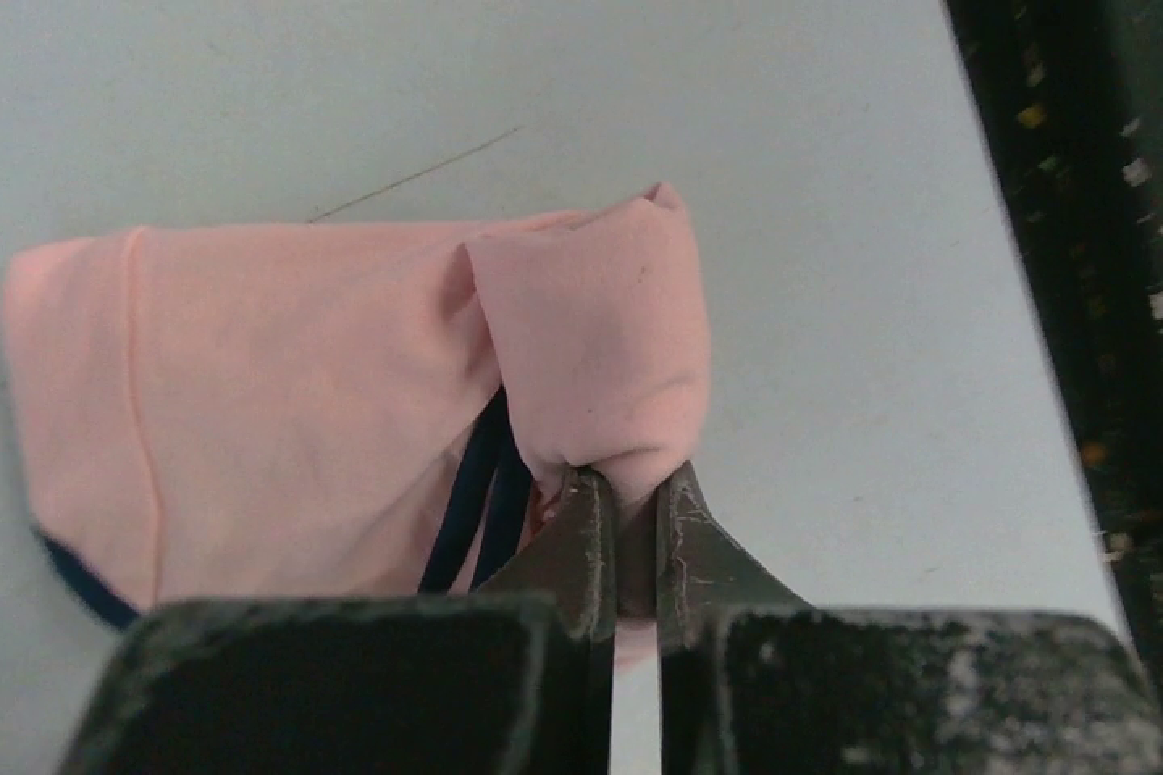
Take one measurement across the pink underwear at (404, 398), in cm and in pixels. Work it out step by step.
Physical span ≈ 12.2 cm
Opposite edges: (18, 432), (707, 373)
Apparent span = sqrt((707 - 18)^2 + (432 - 373)^2) = 692 px
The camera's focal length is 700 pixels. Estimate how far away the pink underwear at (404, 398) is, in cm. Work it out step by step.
Distance = focal length * physical span / apparent span = 700 * 12.2 / 692 = 12.3 cm
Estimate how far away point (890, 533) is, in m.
0.179
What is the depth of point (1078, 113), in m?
0.169
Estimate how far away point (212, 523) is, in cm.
12.9
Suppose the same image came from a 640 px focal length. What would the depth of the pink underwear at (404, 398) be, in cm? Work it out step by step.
Distance = focal length * physical span / apparent span = 640 * 12.2 / 692 = 11.3 cm
